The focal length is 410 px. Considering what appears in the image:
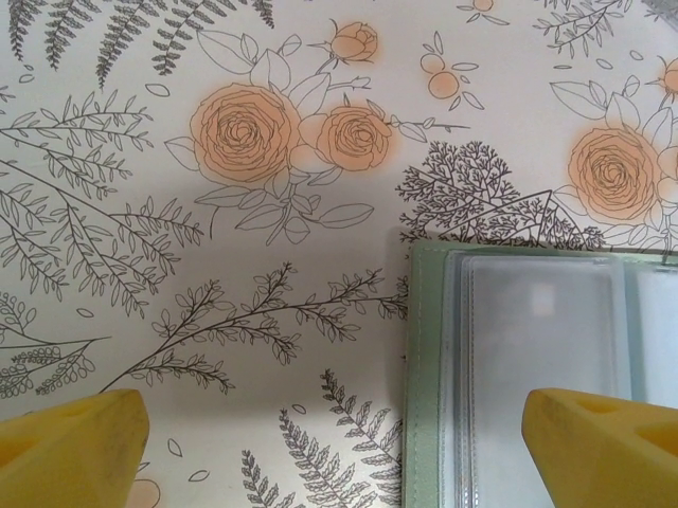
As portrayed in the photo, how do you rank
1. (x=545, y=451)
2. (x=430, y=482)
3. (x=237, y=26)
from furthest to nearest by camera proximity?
(x=237, y=26), (x=430, y=482), (x=545, y=451)

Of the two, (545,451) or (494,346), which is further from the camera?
(494,346)

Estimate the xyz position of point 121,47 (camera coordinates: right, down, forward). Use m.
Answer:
(-0.083, -0.078, 0.154)

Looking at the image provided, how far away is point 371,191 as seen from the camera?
15.5 centimetres

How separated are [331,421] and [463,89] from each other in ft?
0.447

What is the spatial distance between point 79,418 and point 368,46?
6.10 inches

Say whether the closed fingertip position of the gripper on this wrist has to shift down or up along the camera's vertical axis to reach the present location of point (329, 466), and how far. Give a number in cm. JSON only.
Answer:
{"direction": "down", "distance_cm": 3.8}

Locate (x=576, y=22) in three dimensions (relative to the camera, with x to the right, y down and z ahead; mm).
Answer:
(99, -99, 173)

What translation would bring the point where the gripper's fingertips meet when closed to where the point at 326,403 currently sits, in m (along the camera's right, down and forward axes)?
(-0.007, 0.017, 0.049)

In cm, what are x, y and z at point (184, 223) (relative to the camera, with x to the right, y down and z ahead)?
(-5.6, -1.1, 14.7)

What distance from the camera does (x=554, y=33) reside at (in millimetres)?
172

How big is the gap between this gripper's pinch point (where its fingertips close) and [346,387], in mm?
52

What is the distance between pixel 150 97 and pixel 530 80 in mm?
149

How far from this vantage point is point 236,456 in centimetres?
13.8

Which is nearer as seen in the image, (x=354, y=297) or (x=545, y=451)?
(x=545, y=451)

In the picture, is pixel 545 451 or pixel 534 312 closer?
pixel 545 451

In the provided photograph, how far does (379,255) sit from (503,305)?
1.83 inches

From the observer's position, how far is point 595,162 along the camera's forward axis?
16.5cm

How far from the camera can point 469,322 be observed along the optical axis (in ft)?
0.467

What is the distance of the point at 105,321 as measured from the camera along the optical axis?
0.140 m

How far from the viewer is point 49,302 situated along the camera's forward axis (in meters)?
0.139

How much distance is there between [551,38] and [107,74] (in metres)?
0.178

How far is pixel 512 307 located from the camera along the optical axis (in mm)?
143

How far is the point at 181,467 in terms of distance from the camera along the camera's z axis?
5.36 inches

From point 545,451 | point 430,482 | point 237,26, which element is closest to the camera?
point 545,451

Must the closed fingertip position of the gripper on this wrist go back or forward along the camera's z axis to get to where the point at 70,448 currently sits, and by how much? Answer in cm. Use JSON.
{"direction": "back", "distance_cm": 3.0}

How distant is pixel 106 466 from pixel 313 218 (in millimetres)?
98
